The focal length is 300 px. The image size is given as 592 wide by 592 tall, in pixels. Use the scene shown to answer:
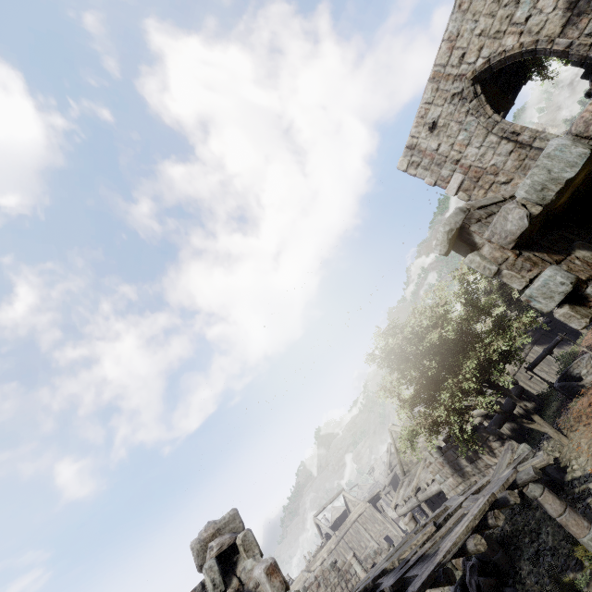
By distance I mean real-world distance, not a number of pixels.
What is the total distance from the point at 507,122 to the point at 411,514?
15190 millimetres

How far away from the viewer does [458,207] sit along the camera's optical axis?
5.26m

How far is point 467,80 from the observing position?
28.2ft

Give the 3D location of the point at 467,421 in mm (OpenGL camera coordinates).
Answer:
(6118, -4469, -10555)

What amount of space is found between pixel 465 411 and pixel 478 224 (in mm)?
9204

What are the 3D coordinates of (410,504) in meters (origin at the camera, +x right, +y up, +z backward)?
(7.96, -14.53, -20.62)

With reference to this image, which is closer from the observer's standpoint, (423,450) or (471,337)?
(471,337)

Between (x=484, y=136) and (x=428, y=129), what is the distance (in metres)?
1.78

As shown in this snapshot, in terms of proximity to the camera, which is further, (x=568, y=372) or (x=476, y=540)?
(x=568, y=372)

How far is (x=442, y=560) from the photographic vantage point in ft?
19.5

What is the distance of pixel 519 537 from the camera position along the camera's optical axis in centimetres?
984

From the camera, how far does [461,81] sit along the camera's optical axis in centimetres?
877

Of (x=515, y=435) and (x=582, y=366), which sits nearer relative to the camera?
(x=582, y=366)

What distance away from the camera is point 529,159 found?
26.9 feet

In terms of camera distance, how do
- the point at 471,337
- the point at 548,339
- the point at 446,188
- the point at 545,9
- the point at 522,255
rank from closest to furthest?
the point at 522,255 → the point at 545,9 → the point at 446,188 → the point at 471,337 → the point at 548,339

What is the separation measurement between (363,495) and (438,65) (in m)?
86.3

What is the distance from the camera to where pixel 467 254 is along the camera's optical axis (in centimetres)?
476

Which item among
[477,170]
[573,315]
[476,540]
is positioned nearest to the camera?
[573,315]

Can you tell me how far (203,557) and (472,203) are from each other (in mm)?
7205

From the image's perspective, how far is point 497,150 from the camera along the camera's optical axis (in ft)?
28.5

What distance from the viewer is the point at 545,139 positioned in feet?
25.6

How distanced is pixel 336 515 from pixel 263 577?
282ft

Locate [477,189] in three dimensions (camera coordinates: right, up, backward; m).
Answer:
(5.79, 3.40, -9.43)
